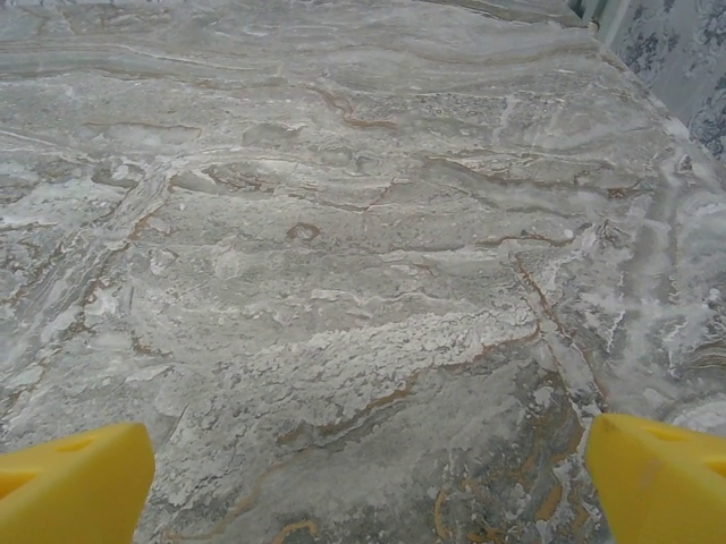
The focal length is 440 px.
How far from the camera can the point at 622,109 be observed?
27.6cm

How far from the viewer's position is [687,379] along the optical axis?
0.539 ft

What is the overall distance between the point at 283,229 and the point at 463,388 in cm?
10.6

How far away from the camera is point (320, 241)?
0.659 feet

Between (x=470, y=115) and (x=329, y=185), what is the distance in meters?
0.10

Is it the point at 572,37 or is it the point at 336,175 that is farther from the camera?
the point at 572,37

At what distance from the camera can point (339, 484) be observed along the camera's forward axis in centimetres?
13.9

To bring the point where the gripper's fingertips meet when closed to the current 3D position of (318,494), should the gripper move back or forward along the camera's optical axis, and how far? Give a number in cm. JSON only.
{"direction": "forward", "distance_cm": 4.4}

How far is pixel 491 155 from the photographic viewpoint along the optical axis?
243mm

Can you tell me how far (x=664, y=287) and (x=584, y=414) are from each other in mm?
77

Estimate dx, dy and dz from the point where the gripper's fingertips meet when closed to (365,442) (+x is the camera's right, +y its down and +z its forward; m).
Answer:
(-0.001, 0.021, 0.054)

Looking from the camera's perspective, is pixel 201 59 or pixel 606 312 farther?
pixel 201 59

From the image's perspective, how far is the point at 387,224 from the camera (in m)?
0.21

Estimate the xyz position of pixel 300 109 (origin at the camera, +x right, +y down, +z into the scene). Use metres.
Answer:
(-0.039, -0.098, 0.265)

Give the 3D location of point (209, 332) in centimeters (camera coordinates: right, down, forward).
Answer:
(-6.0, 2.3, 17.1)

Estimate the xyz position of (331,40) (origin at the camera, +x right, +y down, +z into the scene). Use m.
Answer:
(-0.024, -0.169, 0.321)

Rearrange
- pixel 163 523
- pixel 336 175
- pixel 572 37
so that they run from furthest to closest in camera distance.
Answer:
pixel 572 37 > pixel 336 175 > pixel 163 523

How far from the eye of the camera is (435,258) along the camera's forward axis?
19.7cm

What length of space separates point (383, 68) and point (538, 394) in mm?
234

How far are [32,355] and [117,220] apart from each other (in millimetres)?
70

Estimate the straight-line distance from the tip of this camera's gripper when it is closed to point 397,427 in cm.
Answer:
6.1

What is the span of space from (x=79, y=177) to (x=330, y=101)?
0.473ft

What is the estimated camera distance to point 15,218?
204 mm

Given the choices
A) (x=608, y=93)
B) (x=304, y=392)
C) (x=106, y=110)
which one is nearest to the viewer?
(x=304, y=392)

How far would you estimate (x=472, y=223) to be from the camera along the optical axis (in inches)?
8.30

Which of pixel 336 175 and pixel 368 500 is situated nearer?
pixel 368 500

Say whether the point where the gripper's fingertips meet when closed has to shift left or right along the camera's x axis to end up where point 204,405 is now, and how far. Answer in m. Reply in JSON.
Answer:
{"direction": "left", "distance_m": 0.057}
